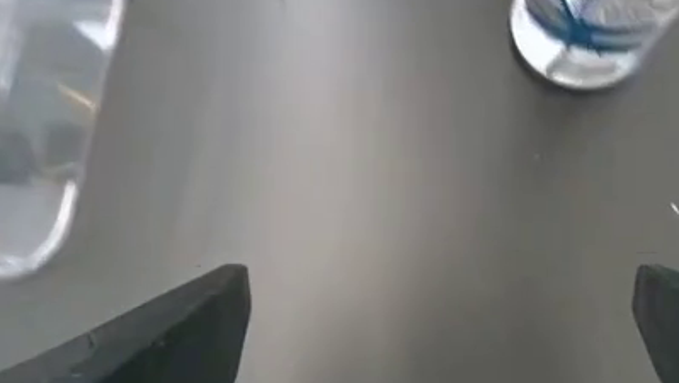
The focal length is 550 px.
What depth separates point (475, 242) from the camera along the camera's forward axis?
20.5cm

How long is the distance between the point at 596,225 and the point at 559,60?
2.51 inches

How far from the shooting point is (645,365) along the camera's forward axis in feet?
0.614

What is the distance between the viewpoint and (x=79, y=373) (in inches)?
2.63

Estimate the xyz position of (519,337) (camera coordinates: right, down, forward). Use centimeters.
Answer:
(6.6, 5.4, 19.6)

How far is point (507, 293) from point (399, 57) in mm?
104

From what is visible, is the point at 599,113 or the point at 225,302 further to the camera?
the point at 599,113

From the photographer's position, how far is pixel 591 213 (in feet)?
0.663

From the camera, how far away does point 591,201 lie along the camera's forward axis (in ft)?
0.666

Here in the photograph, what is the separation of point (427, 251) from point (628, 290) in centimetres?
7.6

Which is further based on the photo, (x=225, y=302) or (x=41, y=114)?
(x=41, y=114)

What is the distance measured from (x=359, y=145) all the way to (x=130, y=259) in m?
0.099

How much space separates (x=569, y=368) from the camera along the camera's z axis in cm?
19.1

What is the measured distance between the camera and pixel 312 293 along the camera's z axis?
0.684 feet

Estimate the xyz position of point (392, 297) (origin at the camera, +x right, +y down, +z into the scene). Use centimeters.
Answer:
(2.0, 3.9, 20.5)

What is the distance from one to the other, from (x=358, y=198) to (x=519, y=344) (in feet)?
0.267

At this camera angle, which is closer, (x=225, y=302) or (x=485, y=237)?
(x=225, y=302)

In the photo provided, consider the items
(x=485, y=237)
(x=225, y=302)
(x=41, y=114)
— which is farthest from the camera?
(x=41, y=114)

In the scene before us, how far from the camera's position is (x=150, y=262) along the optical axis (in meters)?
0.219

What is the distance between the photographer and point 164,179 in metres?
0.226

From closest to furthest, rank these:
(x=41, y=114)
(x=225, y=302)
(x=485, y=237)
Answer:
(x=225, y=302)
(x=485, y=237)
(x=41, y=114)

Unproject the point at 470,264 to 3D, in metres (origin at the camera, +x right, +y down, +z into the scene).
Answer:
(0.050, 0.028, 0.204)

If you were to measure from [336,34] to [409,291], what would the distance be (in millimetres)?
110
